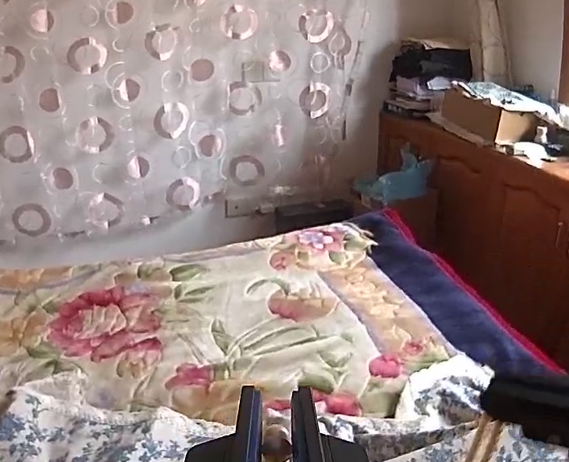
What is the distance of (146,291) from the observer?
3.971 feet

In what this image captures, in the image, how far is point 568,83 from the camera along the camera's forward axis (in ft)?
5.590

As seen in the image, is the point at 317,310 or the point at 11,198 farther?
the point at 11,198

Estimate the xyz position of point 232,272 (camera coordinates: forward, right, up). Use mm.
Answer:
(1301, -136, -109)

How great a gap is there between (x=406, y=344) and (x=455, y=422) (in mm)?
262

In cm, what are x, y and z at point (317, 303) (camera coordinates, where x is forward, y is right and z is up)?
(116.9, 7.9, -17.3)

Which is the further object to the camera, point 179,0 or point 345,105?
point 345,105

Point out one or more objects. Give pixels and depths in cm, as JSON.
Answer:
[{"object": "bed", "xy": [134, 310], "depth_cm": 114.0}, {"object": "blue-flowered cloth", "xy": [85, 455], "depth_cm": 67.9}]

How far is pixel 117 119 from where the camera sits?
1870mm

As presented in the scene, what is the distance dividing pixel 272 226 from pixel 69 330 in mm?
1328

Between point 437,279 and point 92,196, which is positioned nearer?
point 437,279

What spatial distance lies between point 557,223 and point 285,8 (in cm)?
134.4

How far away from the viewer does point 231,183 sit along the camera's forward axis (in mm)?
2154

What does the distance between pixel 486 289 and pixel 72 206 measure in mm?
1682

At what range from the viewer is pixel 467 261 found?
185.7 centimetres

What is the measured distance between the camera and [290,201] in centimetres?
223.6

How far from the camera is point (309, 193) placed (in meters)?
2.250

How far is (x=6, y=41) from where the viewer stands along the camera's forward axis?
5.178ft
